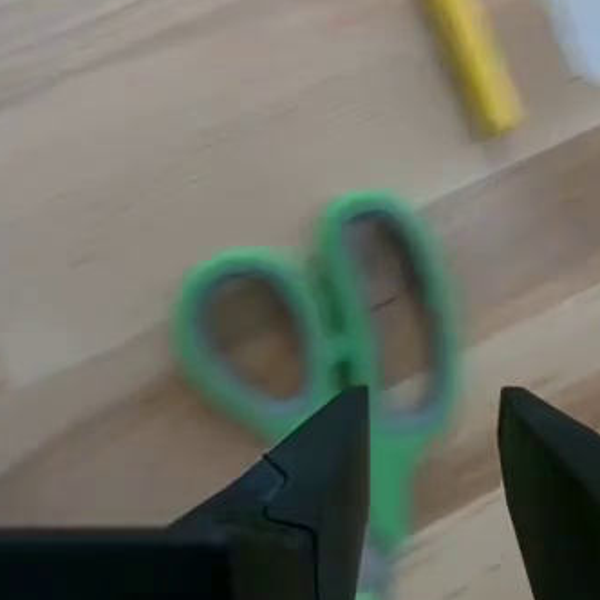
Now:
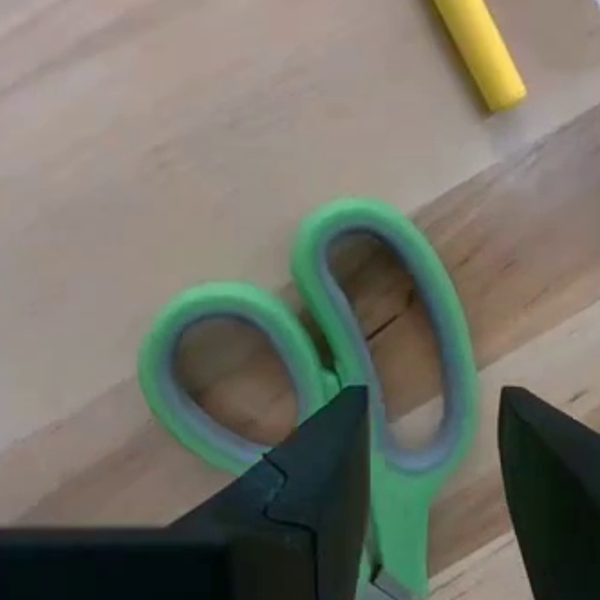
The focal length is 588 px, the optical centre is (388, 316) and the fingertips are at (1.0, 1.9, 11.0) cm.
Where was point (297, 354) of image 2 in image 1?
[309, 321]
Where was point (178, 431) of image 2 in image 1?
[196, 378]
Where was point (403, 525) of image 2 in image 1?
[392, 479]
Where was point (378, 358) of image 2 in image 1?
[380, 331]
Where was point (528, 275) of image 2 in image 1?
[508, 273]
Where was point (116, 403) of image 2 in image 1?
[150, 343]
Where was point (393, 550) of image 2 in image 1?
[381, 504]
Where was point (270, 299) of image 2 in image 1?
[294, 265]
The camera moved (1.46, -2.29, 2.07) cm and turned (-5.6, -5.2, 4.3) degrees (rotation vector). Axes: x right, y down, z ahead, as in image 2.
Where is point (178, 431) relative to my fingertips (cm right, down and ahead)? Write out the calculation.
Same point in image 1: (196, 378)
Lens distortion: small
Corrected for the turn = (196, 378) rotated by (5.6, 5.2, -4.3) degrees = (257, 331)
Disparity in y = 331 - 431 = -100 px
Pixels from centre = 331 - 316 = 15 px
Depth = (focal length * move down - pixels from centre * move ahead) / disparity = (588 * (-2.29) - 15 * 2.07) / (-100) = (-1346.52 - 31.05) / (-100) = -1377.57 / (-100) = 13.8 cm
Right of the camera = (x - centre x) * depth / focal length = (178 - 388) * 13.8 / 588 = -4.9 cm
Down from the camera = (y - centre y) * depth / focal length = (431 - 316) * 13.8 / 588 = 2.7 cm
Offset = (right, down, depth) - fingertips = (-4.9, 2.7, 13.8) - (1.0, 1.9, 11.0) = (-5.9, 0.8, 2.8) cm
Between the fingers? no
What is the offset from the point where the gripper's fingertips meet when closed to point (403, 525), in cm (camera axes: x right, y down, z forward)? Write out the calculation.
Same point in image 1: (392, 479)
Lens distortion: small
Corrected for the turn = (392, 479) rotated by (5.6, 5.2, -4.3) degrees = (455, 417)
Disparity in y = 417 - 525 = -108 px
Pixels from centre = 417 - 316 = 101 px
Depth = (focal length * move down - pixels from centre * move ahead) / disparity = (588 * (-2.29) - 101 * 2.07) / (-108) = (-1346.52 - 209.07) / (-108) = -1555.59 / (-108) = 14.4 cm
Right of the camera = (x - centre x) * depth / focal length = (403 - 388) * 14.4 / 588 = 0.4 cm
Down from the camera = (y - centre y) * depth / focal length = (525 - 316) * 14.4 / 588 = 5.1 cm
Offset = (right, down, depth) - fingertips = (0.4, 5.1, 14.4) - (1.0, 1.9, 11.0) = (-0.6, 3.2, 3.4) cm
Between the fingers? no
